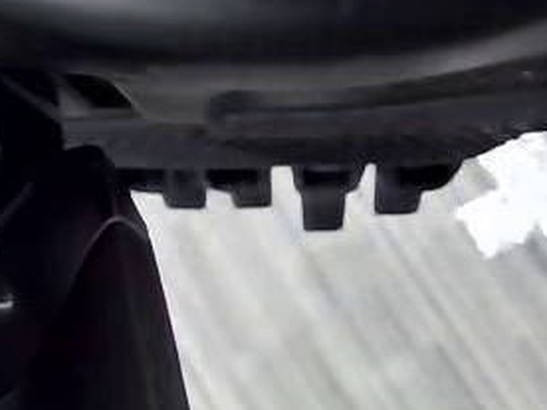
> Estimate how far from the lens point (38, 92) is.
0.062 meters
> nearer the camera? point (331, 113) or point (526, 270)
point (331, 113)
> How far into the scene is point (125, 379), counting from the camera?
0.069 meters
